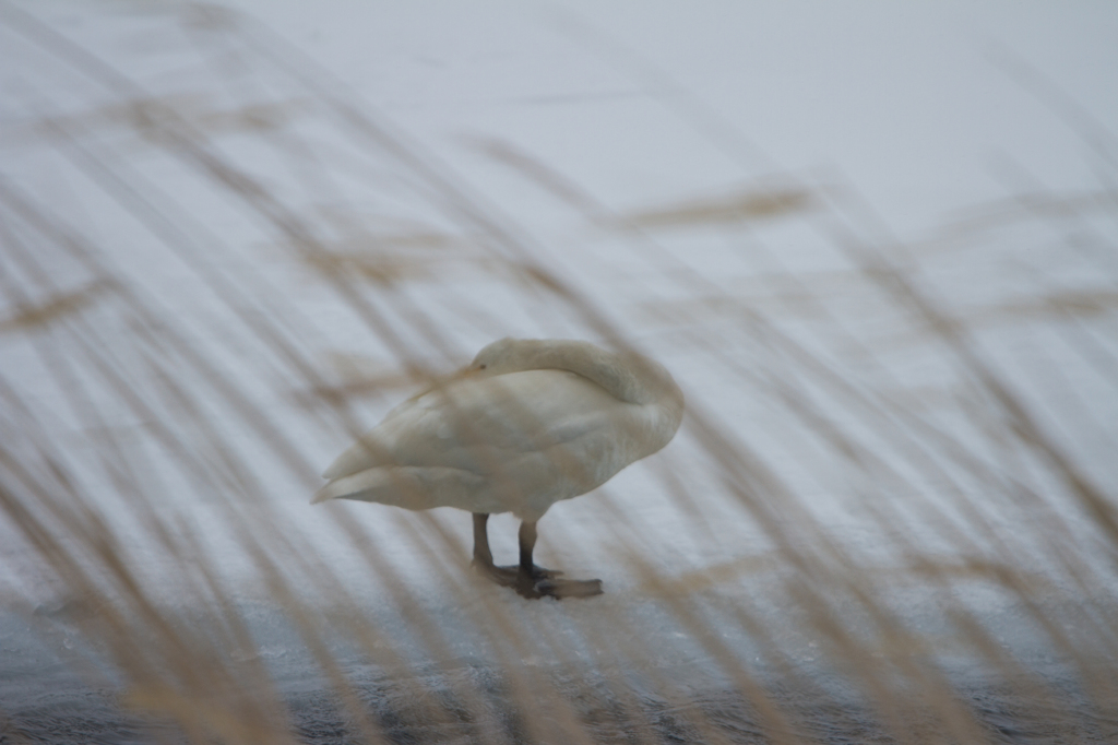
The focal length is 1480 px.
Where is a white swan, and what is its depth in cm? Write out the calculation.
Pixel: (514, 444)
Endpoints: (313, 500), (679, 392)
Size in the image = √((679 - 313)² + (500 - 392)²) = 382 px
True size ≈ 73.0 cm
Depth = focal length × true size / size in the image = 1480 × 73.0 / 382 = 282.8 cm
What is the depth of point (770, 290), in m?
1.787
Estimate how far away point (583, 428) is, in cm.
285.8
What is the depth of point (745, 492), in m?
1.621
